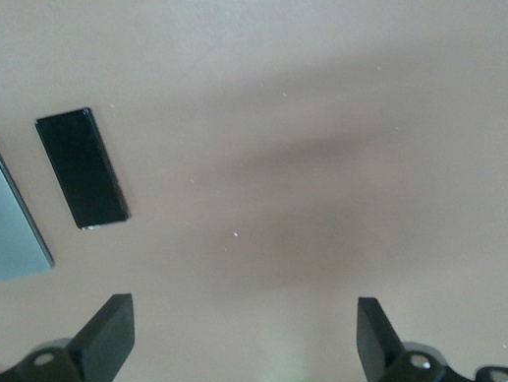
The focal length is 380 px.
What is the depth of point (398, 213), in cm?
52.3
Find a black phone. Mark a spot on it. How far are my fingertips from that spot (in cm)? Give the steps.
Where the fingertips would meet: pixel (249, 305), depth ~ 16.4 cm
Black phone: pixel (70, 135), depth ~ 48.2 cm
Forward = object depth - fingertip depth = 48.2 - 16.4 = 31.8 cm
Right of the fingertips ~ -25.0 cm
Down from the fingertips ~ -10.0 cm
Straight-line distance = sqrt(forward**2 + right**2 + down**2) = sqrt(31.8**2 + (-25.0)**2 + (-10.0)**2) = 41.7 cm
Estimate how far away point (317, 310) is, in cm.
57.9
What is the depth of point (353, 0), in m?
0.433
